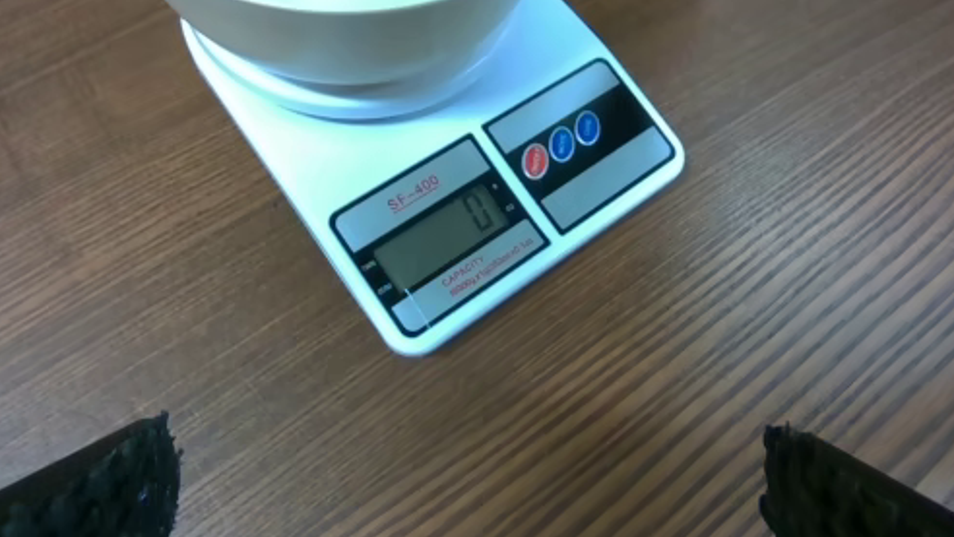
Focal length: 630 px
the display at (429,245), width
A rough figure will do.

2 centimetres

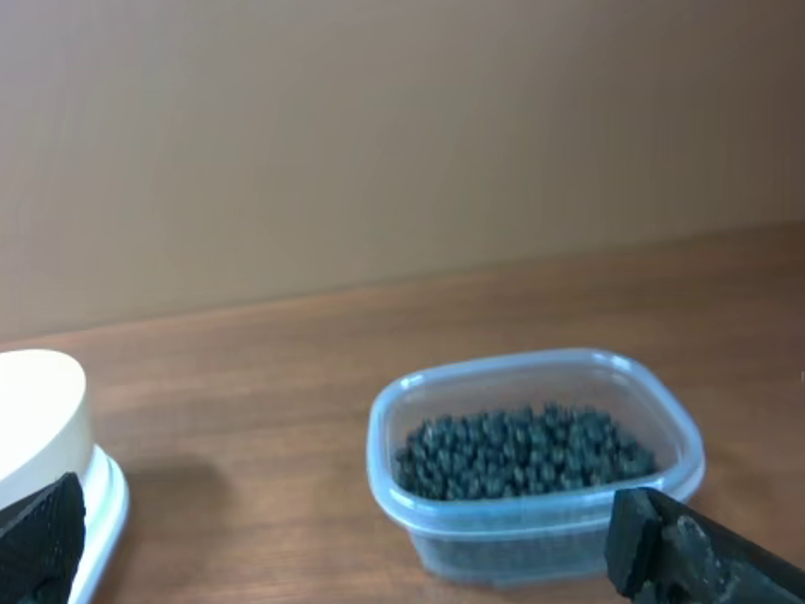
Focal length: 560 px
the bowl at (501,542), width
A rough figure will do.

16 centimetres

